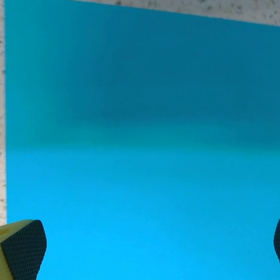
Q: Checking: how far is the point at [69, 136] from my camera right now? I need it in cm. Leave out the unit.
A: 14.3
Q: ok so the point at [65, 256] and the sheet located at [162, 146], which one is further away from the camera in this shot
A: point at [65, 256]
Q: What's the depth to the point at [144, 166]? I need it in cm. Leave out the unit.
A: 14.2
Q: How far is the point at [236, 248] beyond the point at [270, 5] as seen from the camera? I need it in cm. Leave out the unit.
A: 2.8
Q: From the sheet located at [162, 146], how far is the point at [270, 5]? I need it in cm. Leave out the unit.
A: 9.3
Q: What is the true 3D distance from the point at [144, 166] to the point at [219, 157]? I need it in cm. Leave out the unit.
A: 4.4
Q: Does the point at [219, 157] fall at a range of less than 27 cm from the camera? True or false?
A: True
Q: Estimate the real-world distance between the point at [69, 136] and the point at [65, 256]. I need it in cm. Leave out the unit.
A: 8.0
